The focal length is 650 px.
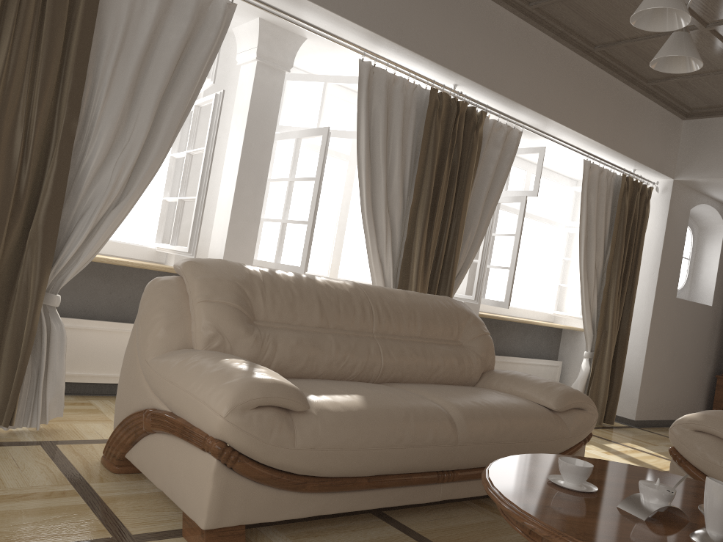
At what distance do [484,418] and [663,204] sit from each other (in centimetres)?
417

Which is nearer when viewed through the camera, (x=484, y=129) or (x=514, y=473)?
(x=514, y=473)

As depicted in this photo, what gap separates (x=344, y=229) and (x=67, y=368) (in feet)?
7.16

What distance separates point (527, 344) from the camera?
6.29 m

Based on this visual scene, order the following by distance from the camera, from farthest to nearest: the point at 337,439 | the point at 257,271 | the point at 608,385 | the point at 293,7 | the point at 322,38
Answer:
the point at 608,385
the point at 322,38
the point at 293,7
the point at 257,271
the point at 337,439

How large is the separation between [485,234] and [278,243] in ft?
5.49

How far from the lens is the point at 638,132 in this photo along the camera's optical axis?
18.1ft

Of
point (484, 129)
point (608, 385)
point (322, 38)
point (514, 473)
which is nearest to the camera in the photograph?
point (514, 473)

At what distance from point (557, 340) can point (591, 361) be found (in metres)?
0.86

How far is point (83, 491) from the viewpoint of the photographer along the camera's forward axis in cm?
233

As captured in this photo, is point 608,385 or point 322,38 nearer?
point 322,38

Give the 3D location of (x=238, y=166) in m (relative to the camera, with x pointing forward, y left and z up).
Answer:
(3.82, 0.72, 0.61)

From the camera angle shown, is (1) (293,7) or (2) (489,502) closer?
(2) (489,502)

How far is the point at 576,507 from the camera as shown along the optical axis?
1.78 meters

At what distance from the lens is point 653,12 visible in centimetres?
196

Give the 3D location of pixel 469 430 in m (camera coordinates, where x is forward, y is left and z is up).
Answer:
(2.65, -0.44, -0.65)

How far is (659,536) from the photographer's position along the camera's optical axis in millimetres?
1656

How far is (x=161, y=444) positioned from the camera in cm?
228

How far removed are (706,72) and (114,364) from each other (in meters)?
4.67

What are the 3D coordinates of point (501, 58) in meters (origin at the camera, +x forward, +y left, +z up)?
(4.35, -0.94, 1.43)

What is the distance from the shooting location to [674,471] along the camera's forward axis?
10.5 ft

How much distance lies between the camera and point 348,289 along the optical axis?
3.12 m

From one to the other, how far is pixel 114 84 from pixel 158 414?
1591mm
